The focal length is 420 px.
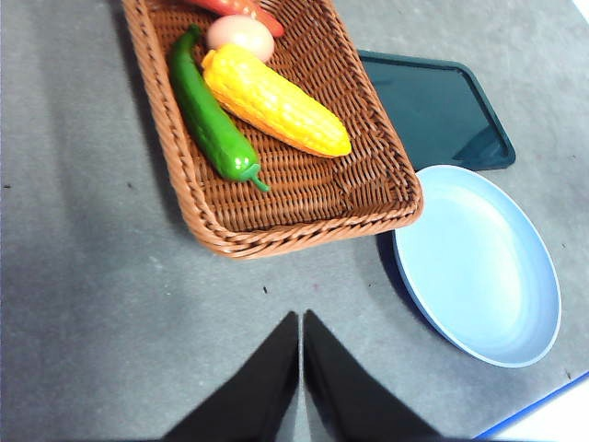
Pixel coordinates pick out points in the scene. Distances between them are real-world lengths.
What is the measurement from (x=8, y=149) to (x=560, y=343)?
0.512 metres

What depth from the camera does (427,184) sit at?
42.2 cm

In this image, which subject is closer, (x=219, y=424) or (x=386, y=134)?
(x=219, y=424)

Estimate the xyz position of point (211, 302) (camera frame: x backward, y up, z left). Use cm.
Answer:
(-29.2, -5.7, 6.3)

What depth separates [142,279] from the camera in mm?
279

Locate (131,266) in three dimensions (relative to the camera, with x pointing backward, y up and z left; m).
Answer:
(-0.280, -0.030, 0.114)

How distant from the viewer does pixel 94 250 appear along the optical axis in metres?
0.274

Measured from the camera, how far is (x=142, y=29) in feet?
0.948

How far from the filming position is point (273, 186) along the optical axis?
347 mm

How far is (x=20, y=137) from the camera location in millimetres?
286

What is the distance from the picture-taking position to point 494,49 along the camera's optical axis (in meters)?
0.661

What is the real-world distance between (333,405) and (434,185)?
386 millimetres

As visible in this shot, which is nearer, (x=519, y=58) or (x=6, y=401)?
(x=6, y=401)

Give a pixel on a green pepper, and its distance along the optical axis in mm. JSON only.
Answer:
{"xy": [214, 120], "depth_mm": 308}

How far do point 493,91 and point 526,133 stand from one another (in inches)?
2.99

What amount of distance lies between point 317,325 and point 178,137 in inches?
7.61

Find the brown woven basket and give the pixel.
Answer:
(304,222)

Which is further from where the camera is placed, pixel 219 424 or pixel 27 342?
pixel 27 342

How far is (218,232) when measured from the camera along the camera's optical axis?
0.245m

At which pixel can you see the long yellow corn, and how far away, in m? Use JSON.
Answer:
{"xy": [275, 100], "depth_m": 0.328}
